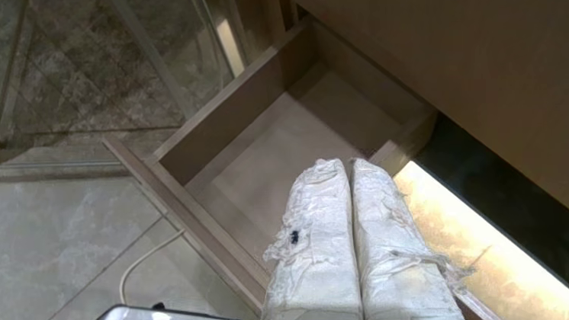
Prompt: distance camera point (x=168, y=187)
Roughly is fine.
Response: 79 centimetres.

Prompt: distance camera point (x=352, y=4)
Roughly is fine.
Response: 70 centimetres.

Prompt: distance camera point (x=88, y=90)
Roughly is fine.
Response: 137 centimetres.

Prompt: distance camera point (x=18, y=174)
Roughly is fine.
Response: 127 centimetres.

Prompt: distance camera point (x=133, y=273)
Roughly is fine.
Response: 116 centimetres.

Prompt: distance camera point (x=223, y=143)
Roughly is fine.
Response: 94 centimetres.

